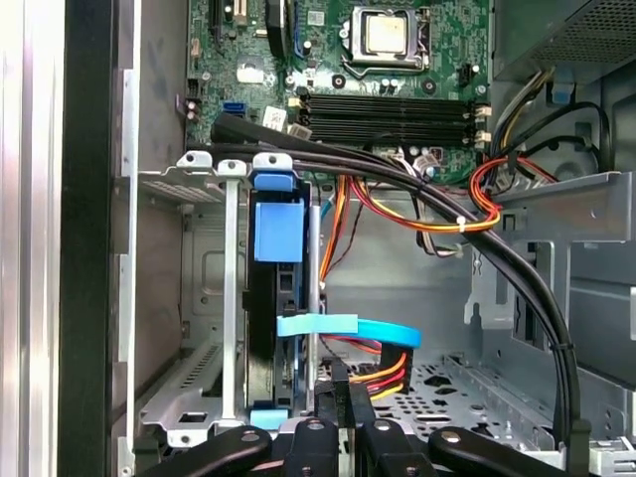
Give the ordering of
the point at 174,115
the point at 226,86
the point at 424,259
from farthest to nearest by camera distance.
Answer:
the point at 424,259
the point at 226,86
the point at 174,115

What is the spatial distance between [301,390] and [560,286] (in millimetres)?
163

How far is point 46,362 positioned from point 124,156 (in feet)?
0.838

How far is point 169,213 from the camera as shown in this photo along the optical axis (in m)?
0.282

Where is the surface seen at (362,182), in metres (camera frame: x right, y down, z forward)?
(0.029, -0.041, 0.261)

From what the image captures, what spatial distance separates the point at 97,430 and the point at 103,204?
9.0 centimetres

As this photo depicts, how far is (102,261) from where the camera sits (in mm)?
153

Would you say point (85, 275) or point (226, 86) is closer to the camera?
point (85, 275)

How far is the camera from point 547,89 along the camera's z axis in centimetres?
33.4

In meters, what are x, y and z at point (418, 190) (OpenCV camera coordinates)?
(0.066, -0.035, 0.259)

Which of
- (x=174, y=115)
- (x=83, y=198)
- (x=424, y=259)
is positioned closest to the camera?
(x=83, y=198)

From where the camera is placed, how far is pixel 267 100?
0.313m

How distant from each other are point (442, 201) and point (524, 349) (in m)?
0.119

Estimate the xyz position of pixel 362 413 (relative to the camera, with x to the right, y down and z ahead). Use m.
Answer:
(0.013, 0.052, 0.119)

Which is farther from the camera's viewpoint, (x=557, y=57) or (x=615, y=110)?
(x=615, y=110)

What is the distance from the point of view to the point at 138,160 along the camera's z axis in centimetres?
16.1

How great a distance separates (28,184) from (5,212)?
0.095ft

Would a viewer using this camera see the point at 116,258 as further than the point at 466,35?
No

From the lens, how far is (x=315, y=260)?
18.5cm

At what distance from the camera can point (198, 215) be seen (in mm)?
322

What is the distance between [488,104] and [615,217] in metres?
0.153

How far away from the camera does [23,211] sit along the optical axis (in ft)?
1.045

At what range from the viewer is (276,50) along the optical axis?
279 mm
